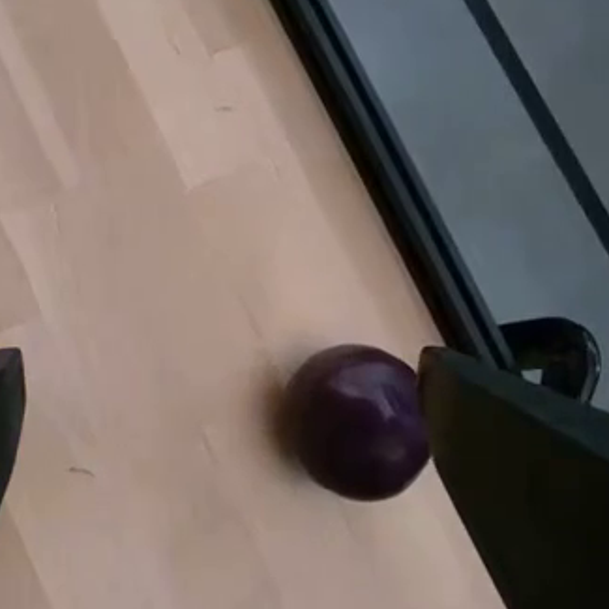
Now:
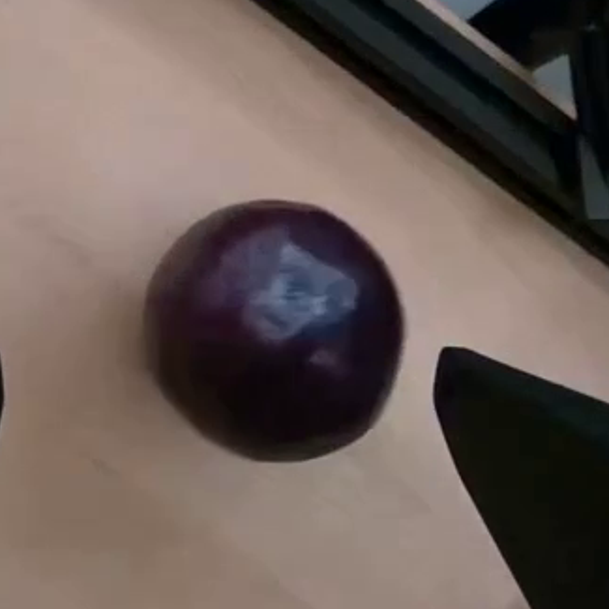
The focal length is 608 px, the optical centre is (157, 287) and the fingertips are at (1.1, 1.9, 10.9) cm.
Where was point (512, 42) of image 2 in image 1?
[515, 347]
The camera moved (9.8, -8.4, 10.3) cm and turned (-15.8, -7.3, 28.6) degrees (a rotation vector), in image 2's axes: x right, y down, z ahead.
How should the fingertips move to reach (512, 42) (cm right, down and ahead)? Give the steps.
In image 1: (515, 347)
Lens distortion: small
Corrected for the turn = (515, 347) rotated by (15.8, 7.3, -28.6) degrees = (588, -46)
Parallax in y = -46 − 42 = -88 px
Pixels from centre = -46 − 287 = -333 px
Depth = (focal length × move down − pixels from centre × move ahead) / parallax = (608 × (-8.4) − (-333) × 10.3) / (-88) = (-5107.2 − (-3429.9)) / (-88) = -1677.3 / (-88) = 19.1 cm
Right of the camera ≈ 11.3 cm
Down from the camera ≈ -7.8 cm
Offset = (right, down, depth) − fingertips = (11.3, -7.8, 19.1) − (1.1, 1.9, 10.9) = (10.2, -9.7, 8.2) cm
Between the fingers? no
